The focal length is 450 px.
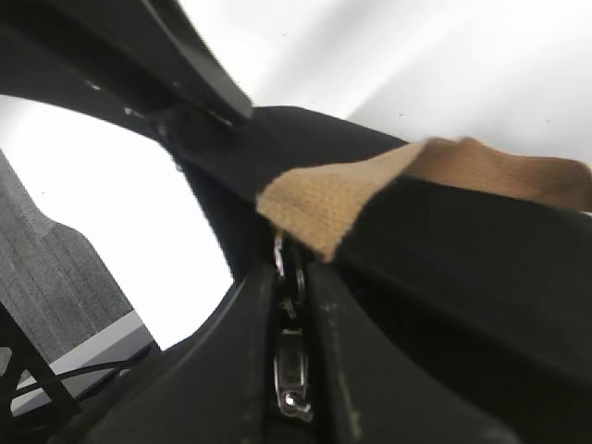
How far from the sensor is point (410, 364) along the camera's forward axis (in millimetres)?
75

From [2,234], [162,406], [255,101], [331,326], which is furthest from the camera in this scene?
[2,234]

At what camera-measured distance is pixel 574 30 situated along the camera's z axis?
0.270 metres

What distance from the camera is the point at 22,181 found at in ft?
1.385

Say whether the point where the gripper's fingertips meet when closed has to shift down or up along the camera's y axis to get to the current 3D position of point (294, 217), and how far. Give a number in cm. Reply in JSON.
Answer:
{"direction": "up", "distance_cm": 2.2}

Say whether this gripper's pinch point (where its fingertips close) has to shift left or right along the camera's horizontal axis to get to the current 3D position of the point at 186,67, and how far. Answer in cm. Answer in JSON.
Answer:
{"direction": "left", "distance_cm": 2.6}

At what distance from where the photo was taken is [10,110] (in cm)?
42.6

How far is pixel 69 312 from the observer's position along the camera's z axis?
1350 mm

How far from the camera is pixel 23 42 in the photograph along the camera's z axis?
0.328ft

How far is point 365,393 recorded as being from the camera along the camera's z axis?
0.066 meters

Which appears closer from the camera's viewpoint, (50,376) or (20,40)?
(20,40)

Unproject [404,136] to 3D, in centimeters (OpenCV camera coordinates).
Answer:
(7.1, -4.6, 30.4)

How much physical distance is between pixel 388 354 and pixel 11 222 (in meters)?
1.628

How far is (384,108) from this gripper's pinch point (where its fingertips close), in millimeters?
217

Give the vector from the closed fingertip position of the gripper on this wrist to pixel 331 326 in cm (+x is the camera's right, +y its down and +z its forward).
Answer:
(0.8, -0.2, -3.5)

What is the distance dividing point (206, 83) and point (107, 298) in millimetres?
1329

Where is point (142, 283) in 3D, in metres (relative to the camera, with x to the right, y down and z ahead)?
(-0.128, 0.065, 0.376)

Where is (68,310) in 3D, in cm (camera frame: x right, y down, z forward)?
(-67.7, 31.2, 135.1)

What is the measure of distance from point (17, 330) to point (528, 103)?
1.693 feet

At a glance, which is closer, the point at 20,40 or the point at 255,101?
the point at 20,40

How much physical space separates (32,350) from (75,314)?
0.933m

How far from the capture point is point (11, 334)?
47.4 centimetres

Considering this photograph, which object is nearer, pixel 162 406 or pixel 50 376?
pixel 162 406

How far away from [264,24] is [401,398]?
1.055 feet

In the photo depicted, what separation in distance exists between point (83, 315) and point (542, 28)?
1378mm

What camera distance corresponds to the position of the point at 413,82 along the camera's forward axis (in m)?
0.302

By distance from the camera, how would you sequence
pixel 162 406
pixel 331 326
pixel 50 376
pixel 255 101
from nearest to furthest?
pixel 162 406 → pixel 331 326 → pixel 255 101 → pixel 50 376
